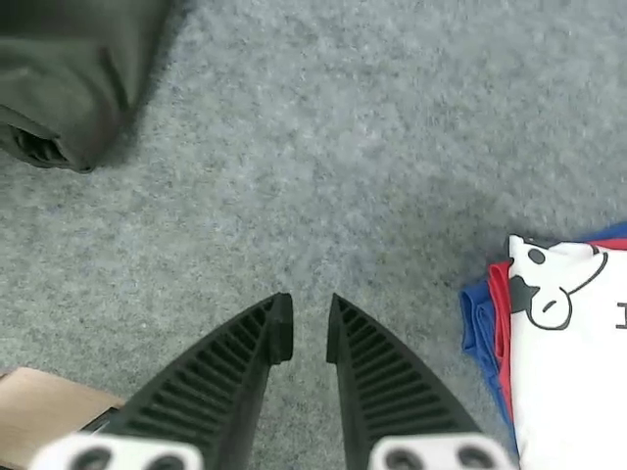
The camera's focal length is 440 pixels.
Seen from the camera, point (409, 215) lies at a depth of 29.0 cm.
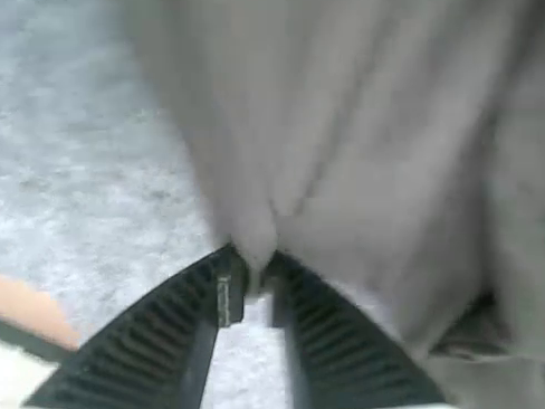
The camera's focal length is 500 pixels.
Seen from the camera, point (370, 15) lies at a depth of 10.5 cm.
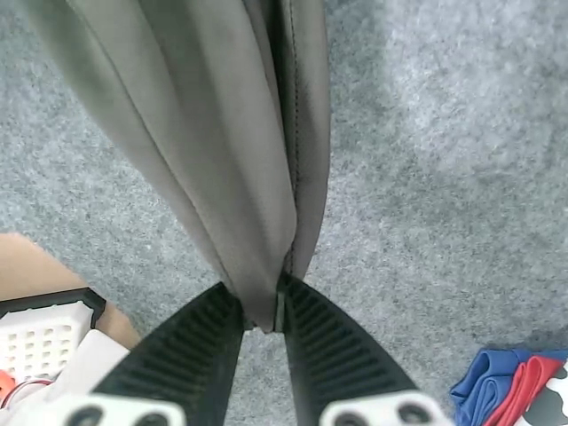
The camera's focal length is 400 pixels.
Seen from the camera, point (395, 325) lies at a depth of 23.5 cm.
